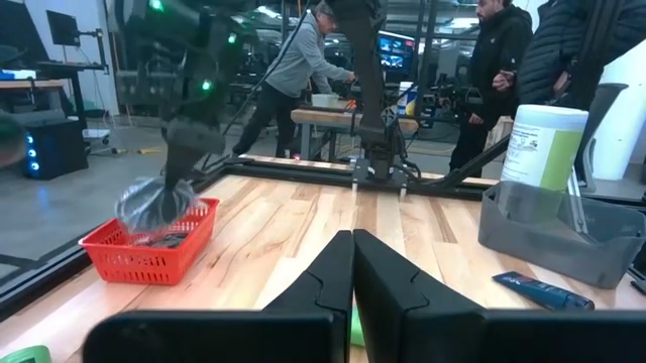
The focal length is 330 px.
How far into the scene is the puck seen at x=152, y=203, counting from the camera?
=> 38.6 cm.
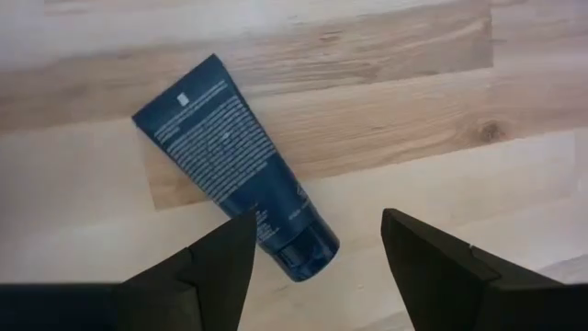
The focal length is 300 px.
How far into the scene is the dark blue tube seen at x=225, y=138, counting from the camera?
=> 12.0 cm.
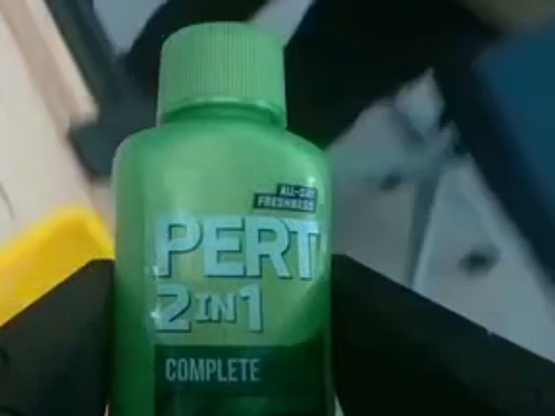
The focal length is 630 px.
How far into the scene is the spot at x=160, y=374, counting from the camera?
=> 8.5 cm.
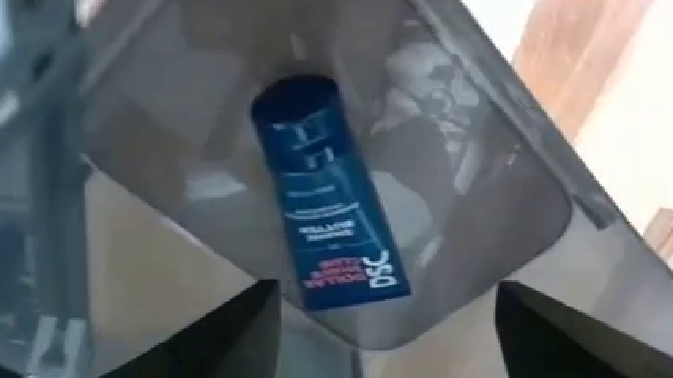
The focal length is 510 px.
How far into the scene is the grey bin seen at x=152, y=133, counting from the camera?
=> 19.0 cm.
